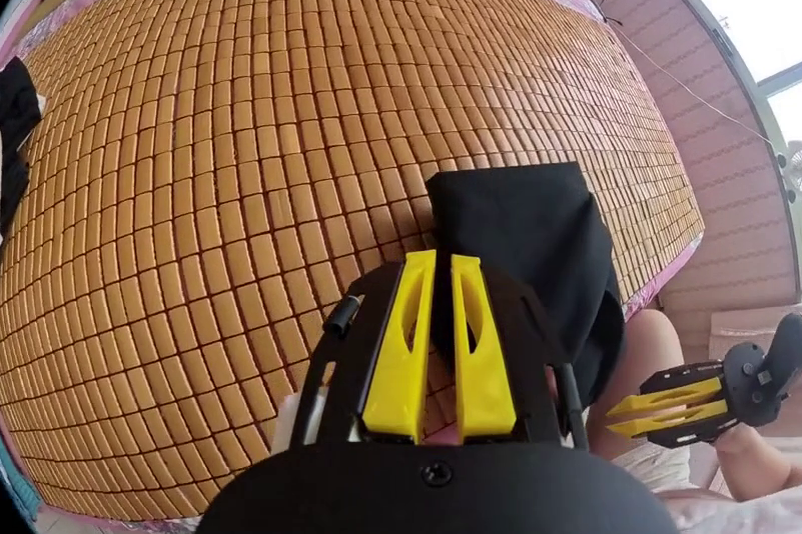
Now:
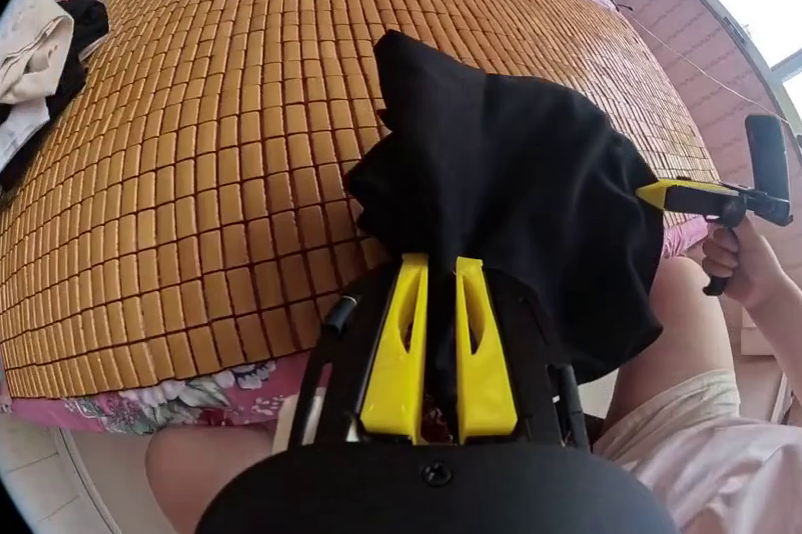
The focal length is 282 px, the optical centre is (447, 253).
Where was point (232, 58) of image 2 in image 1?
[179, 157]
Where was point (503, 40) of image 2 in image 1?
[489, 94]
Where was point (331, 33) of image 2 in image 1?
[291, 110]
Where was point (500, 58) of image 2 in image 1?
[485, 124]
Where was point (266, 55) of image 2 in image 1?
[217, 153]
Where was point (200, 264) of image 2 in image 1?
[208, 419]
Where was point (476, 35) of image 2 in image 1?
[459, 92]
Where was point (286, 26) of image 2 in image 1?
[237, 102]
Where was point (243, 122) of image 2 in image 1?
[208, 260]
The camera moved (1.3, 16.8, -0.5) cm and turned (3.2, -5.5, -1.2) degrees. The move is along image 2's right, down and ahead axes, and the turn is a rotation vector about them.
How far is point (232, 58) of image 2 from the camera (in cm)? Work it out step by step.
Same point in image 1: (179, 157)
Lens distortion: too large to triangulate
Depth ≈ 26.6 cm
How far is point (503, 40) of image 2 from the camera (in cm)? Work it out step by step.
Same point in image 1: (489, 94)
Lens distortion: too large to triangulate
Depth ≈ 45.2 cm
